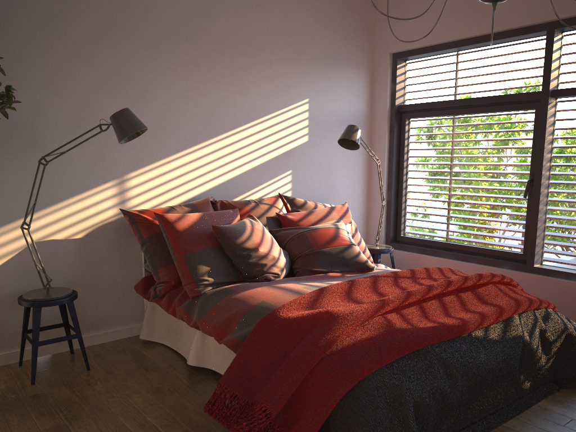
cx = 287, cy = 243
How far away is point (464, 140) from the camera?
4536mm

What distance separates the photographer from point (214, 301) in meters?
3.01

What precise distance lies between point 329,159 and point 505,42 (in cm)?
178

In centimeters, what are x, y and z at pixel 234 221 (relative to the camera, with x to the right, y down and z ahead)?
(-39, -16, 367)

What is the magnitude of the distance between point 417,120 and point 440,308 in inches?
108

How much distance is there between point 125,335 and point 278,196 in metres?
1.66

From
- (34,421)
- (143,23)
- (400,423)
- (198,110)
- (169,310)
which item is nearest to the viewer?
(400,423)

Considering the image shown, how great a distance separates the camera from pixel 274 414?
6.61 ft

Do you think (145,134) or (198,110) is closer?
(145,134)

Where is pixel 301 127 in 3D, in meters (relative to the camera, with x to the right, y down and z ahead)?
(0.13, -1.06, 4.53)

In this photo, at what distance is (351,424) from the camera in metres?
1.93

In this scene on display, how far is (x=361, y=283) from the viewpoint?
9.30 ft

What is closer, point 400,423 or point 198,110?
point 400,423

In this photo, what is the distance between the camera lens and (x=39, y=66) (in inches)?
123

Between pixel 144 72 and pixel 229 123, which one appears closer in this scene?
pixel 144 72

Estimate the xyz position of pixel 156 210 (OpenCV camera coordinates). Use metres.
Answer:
(-0.93, -0.23, 3.50)

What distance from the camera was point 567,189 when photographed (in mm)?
3901

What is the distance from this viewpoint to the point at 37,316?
2.93 meters

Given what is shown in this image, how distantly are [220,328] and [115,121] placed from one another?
4.37 feet

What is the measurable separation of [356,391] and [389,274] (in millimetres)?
1120

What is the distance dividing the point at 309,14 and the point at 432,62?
49.1 inches

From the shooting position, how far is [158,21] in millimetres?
3570

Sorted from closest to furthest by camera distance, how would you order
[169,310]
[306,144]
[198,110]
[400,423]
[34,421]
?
[400,423]
[34,421]
[169,310]
[198,110]
[306,144]
